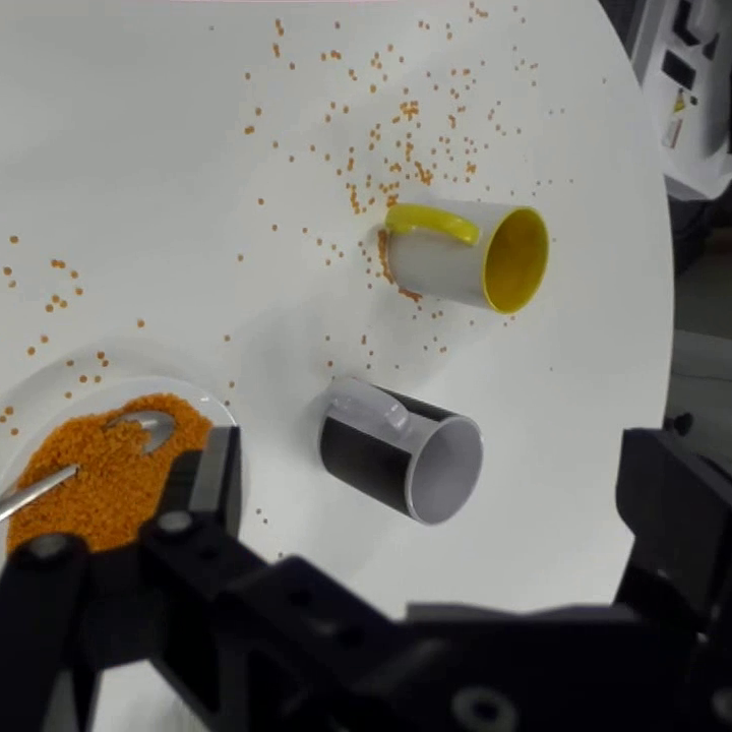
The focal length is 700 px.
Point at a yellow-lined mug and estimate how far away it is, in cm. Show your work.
Location: (469, 247)
Opposite edges: (388, 245), (546, 264)
Size in pixels = sqrt((546 - 388)**2 + (264 - 245)**2) = 159 px
True size ~ 12.4 cm
Depth = focal length * true size / size in pixels = 700 * 12.4 / 159 = 54.6 cm
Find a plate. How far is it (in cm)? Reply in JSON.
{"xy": [112, 398], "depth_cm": 43.1}
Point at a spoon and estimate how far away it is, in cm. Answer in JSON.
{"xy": [158, 423], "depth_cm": 45.4}
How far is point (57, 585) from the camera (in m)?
0.099
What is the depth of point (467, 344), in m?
0.665
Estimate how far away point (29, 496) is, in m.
0.406
